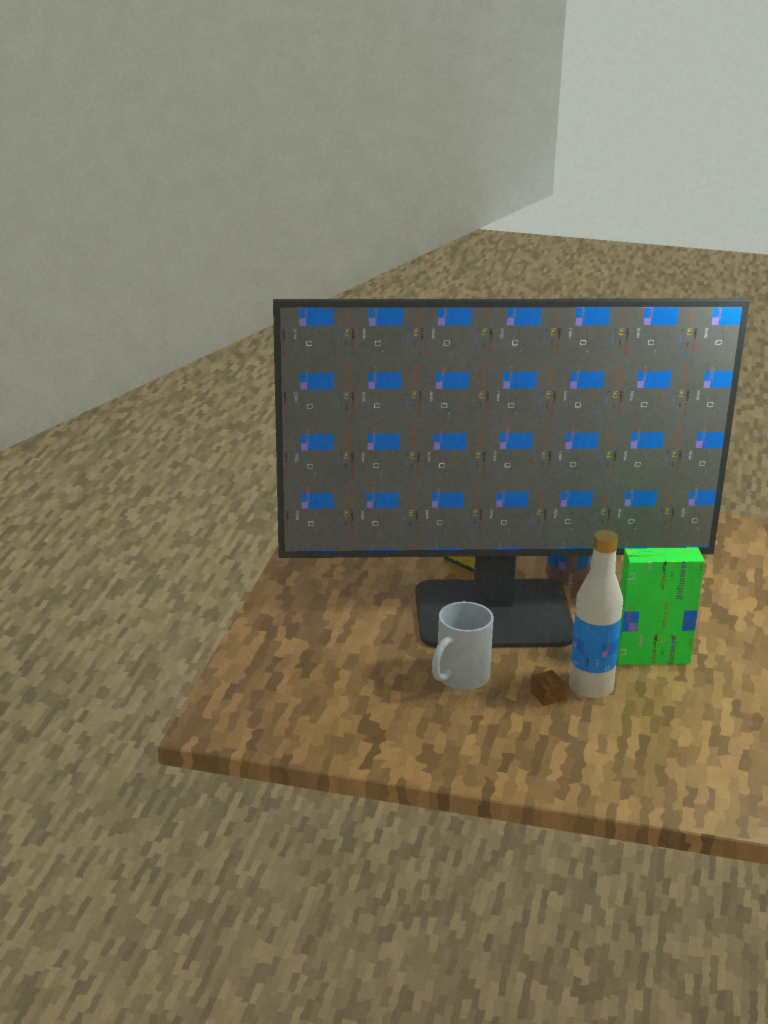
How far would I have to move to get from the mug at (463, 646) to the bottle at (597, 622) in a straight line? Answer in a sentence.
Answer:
The distance separating the mug at (463, 646) and the bottle at (597, 622) is roughly 0.18 m.
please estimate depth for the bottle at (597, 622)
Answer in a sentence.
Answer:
Relative to the camera, the bottle at (597, 622) sits at a depth of 1.91 m.
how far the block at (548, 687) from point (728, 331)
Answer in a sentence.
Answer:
The Euclidean distance from the block at (548, 687) to point (728, 331) measures 0.52 m.
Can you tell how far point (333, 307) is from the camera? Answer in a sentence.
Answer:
From the viewpoint of this photo, point (333, 307) is 1.90 m away.
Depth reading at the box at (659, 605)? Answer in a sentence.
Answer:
The distance between the lens and the box at (659, 605) is 1.99 m.
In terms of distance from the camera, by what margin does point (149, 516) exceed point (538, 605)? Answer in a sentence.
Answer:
Along the optical axis, point (149, 516) lies beyond point (538, 605) by 2.11 m.
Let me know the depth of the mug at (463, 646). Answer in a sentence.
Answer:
Seen from the camera, the mug at (463, 646) lies at a depth of 1.95 m.
